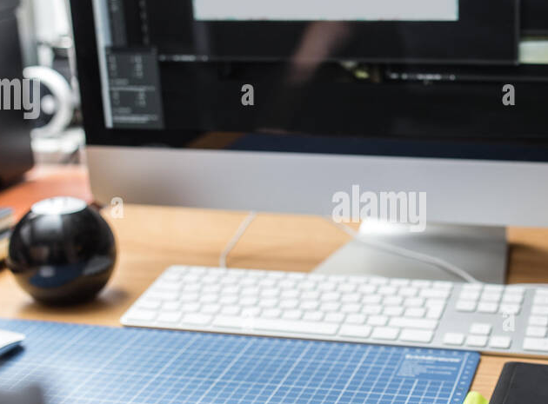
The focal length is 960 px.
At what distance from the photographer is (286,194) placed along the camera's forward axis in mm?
1073

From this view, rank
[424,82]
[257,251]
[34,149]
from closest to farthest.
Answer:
[424,82], [257,251], [34,149]

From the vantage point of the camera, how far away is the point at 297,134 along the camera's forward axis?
1.06 metres

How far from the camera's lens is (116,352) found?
3.02 ft

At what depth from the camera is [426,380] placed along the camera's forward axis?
2.69 ft

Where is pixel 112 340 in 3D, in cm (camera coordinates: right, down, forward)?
(-16, 13, 95)

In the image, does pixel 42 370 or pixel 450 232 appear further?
pixel 450 232

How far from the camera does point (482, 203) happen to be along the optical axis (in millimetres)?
1003

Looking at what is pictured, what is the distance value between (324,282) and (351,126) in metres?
0.17

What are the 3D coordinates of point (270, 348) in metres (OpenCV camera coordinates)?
(0.00, 0.14, 0.91)

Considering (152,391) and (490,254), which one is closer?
(152,391)

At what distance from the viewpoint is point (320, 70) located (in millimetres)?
1030

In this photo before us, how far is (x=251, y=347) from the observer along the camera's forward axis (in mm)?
914

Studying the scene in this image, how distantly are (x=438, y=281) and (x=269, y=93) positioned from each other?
0.28m

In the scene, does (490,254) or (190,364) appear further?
(490,254)

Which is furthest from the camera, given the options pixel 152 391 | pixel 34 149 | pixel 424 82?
pixel 34 149

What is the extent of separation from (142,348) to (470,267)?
14.8 inches

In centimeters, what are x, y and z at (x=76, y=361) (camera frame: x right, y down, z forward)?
(-18, 15, 90)

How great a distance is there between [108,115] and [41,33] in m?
0.75

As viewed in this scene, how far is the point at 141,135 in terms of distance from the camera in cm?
111

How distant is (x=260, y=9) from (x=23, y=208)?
50 cm

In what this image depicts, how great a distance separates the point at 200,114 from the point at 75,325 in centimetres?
27

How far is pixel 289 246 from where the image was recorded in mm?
1194
